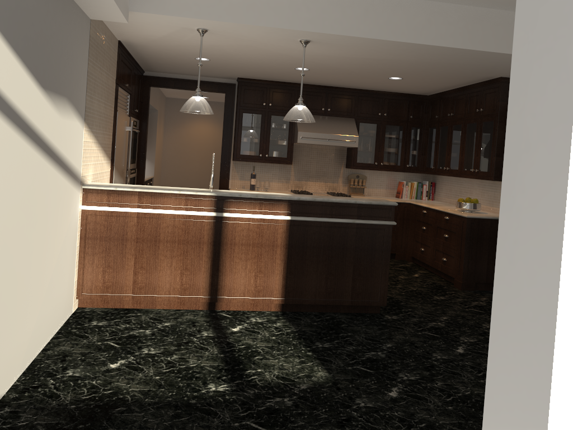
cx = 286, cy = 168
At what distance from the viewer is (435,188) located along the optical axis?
320 inches

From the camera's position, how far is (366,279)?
15.4 ft

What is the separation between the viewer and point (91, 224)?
429 centimetres

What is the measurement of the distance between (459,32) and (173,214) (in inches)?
124

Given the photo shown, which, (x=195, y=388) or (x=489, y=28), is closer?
(x=195, y=388)

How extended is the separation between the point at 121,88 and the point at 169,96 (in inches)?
194

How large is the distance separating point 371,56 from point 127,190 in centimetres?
286

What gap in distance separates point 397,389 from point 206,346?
4.60 feet

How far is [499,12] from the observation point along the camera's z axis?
4726 mm

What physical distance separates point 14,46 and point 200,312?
2747 millimetres

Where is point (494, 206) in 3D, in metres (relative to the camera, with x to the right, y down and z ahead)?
(2.71, 0.50, 6.44)

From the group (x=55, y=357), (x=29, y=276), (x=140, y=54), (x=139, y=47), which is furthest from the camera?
(x=140, y=54)

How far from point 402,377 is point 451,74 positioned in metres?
3.87

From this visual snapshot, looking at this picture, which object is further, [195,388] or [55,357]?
[55,357]

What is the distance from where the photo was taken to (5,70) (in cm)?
252

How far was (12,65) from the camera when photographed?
260cm

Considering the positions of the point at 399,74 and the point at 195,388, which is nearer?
the point at 195,388

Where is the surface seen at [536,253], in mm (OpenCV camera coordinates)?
(379, 129, 748)

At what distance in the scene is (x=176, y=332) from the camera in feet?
12.8

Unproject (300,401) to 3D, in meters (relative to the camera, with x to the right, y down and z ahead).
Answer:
(0.09, 1.39, 2.95)

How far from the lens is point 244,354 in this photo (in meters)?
3.59

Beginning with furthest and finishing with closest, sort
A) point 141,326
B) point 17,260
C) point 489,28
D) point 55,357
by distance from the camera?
point 489,28, point 141,326, point 55,357, point 17,260

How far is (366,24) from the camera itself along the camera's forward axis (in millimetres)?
4522
